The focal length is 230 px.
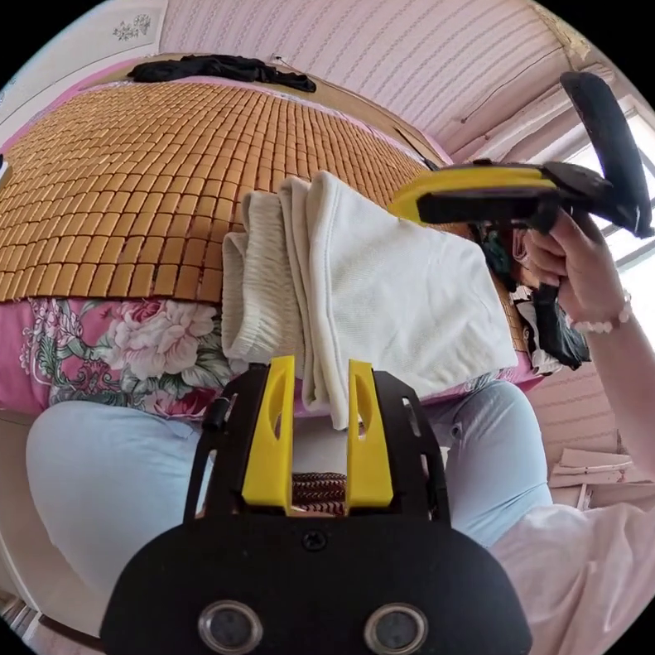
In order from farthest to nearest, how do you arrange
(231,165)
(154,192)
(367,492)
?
(231,165)
(154,192)
(367,492)

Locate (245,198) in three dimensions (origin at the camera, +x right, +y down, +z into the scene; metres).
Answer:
(-0.105, -0.172, 0.273)

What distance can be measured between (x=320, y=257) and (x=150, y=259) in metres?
0.206

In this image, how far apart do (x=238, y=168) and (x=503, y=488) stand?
722 millimetres

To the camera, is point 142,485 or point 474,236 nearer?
point 142,485

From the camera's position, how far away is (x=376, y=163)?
0.670m

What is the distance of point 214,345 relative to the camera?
241 millimetres

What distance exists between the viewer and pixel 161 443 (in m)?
0.176

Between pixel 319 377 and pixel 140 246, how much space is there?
0.903 feet

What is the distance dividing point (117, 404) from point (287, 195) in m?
0.327

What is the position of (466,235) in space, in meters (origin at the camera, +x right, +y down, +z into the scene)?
(0.546, -0.377, 0.802)

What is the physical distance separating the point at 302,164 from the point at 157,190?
1.020ft

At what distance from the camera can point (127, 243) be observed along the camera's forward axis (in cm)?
22.5

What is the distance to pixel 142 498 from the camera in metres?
0.113

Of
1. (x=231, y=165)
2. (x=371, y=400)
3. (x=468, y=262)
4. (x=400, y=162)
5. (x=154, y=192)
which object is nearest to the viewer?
(x=371, y=400)

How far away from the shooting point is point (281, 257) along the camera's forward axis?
263 mm

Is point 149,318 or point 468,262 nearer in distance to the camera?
point 149,318

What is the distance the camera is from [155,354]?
207 mm

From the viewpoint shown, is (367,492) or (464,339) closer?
(367,492)

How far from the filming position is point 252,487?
2.21 inches

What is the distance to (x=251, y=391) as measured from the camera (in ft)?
0.300

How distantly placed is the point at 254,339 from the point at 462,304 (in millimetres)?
400

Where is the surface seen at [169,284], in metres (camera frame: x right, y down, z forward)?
(-0.180, -0.054, 0.231)
